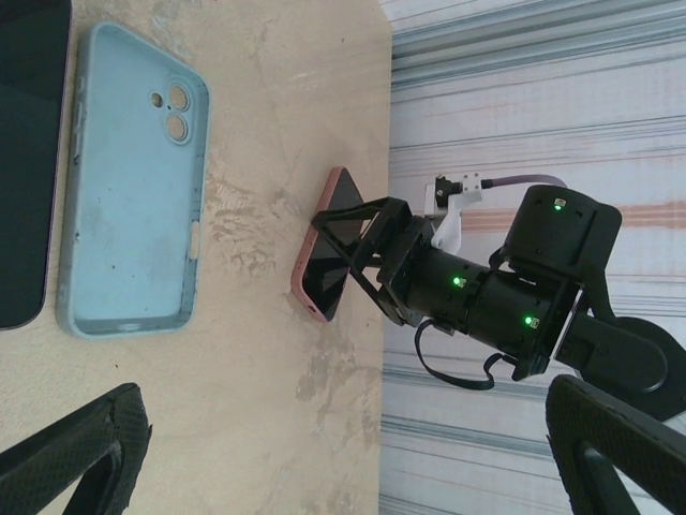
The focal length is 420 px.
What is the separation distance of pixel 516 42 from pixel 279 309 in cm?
50.2

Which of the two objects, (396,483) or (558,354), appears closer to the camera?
(558,354)

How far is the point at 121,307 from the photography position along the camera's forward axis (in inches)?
8.25

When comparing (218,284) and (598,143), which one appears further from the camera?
(598,143)

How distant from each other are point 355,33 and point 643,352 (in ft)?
1.373

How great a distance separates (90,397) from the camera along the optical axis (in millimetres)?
196

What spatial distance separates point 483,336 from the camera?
31.2 cm

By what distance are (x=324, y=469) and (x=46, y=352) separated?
308 millimetres

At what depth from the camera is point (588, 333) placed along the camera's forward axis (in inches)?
10.89

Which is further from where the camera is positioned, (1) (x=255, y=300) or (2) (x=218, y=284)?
(1) (x=255, y=300)

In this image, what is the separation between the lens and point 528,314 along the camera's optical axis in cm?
29.1

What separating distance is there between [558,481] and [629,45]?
55.8 centimetres

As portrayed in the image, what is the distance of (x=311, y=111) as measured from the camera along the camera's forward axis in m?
0.387

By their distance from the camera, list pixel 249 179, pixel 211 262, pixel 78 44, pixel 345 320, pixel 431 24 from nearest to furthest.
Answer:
pixel 78 44
pixel 211 262
pixel 249 179
pixel 345 320
pixel 431 24

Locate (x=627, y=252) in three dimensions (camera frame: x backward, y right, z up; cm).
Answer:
(-51.1, 35.7, 0.3)

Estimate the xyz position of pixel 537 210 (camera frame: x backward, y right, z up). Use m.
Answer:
(-0.307, 0.147, 0.032)

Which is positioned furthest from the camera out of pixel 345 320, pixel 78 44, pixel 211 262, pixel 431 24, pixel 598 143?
pixel 431 24

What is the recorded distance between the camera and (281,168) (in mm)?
343

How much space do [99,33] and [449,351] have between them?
1.758 feet

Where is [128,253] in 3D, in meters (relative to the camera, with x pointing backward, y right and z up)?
(-0.213, -0.108, 0.001)

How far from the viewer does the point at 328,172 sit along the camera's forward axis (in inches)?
16.39

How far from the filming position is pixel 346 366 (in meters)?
0.457

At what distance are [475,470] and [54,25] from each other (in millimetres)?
632
